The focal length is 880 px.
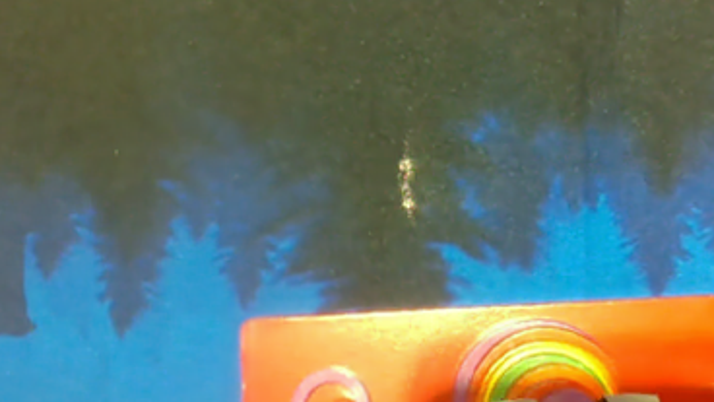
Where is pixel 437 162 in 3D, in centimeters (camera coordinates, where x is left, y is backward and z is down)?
(-2.6, -28.0, -1.2)

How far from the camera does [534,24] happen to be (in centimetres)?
28.1

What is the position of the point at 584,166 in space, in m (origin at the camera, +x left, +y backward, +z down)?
(-0.073, -0.276, -0.011)

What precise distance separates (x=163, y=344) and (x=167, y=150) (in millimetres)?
62

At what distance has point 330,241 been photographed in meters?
0.281

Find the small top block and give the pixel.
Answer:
(565, 401)

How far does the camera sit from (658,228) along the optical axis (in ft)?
0.894

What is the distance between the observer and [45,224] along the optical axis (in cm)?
28.8

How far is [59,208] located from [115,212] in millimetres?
18

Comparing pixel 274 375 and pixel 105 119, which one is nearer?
pixel 274 375

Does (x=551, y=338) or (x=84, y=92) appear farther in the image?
(x=84, y=92)

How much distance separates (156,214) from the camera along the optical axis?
28.6cm

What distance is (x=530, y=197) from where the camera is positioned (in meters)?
0.277

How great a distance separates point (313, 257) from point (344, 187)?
0.080ft

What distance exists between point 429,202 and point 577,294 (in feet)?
0.180

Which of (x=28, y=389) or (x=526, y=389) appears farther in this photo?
(x=28, y=389)

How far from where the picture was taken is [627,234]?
0.273 meters

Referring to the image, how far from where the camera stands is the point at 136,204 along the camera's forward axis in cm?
28.6
